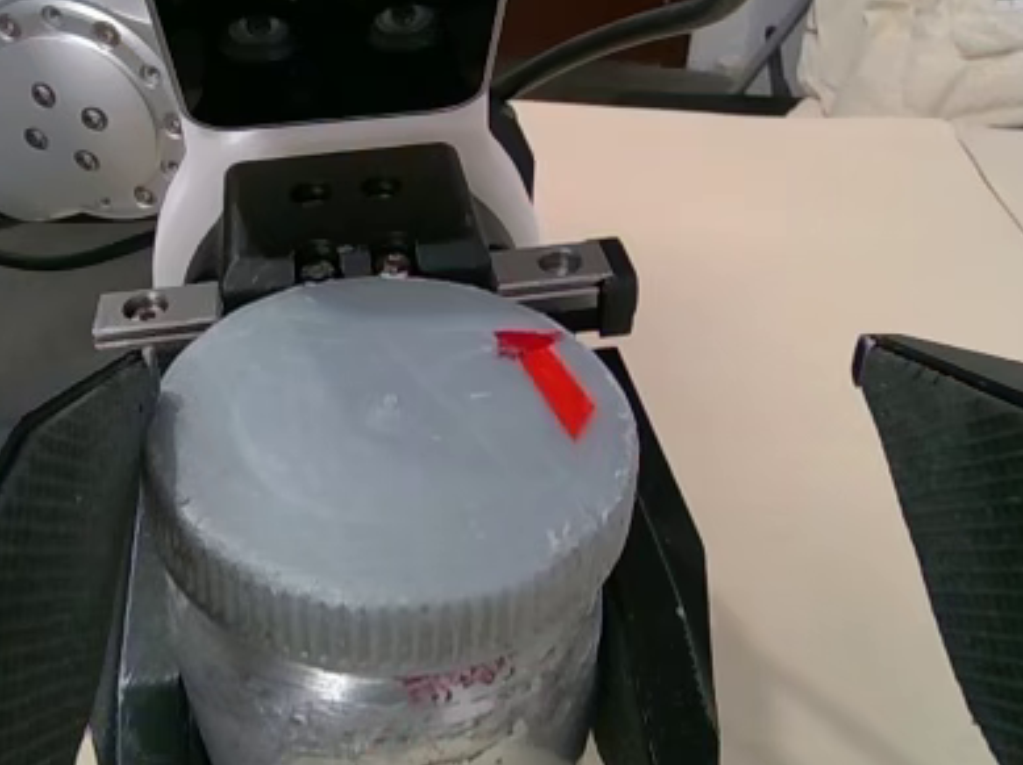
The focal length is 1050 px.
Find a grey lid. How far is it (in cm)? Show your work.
Position in the image: (377, 503)
Opposite edges: (148, 475), (635, 475)
Size in the image = 635 - 148 = 487 px
Real size: about 4.3 cm
Distance = focal length * real size / size in the image = 1050 * 4.3 / 487 = 9.3 cm
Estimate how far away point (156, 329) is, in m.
0.135
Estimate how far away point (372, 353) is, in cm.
10.6
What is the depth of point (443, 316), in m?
0.111
